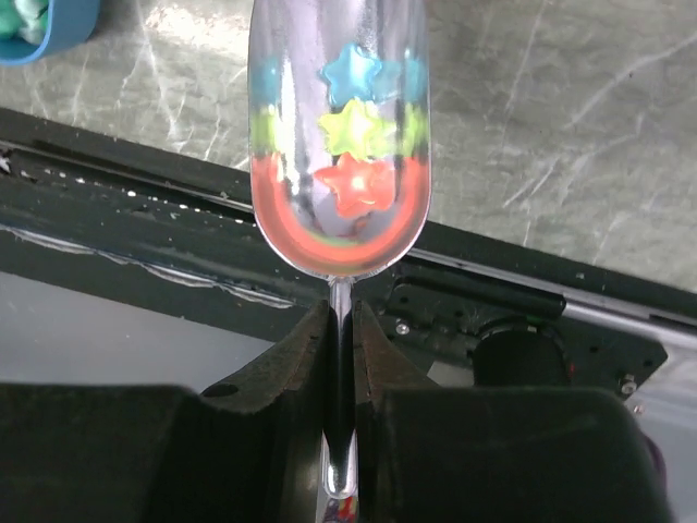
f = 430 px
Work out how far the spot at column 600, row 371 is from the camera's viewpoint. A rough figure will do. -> 32 centimeters.
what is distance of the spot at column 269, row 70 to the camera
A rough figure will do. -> 13 centimeters.
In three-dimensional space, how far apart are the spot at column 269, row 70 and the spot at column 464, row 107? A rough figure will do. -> 14 centimeters.
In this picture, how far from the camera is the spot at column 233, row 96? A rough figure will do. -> 25 centimeters.
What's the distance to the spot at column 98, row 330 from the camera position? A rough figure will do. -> 40 centimeters.
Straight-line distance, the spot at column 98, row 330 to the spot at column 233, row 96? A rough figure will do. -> 28 centimeters.
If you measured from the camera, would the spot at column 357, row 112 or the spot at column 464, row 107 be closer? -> The spot at column 357, row 112.
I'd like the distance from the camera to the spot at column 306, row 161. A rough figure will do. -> 13 centimeters.
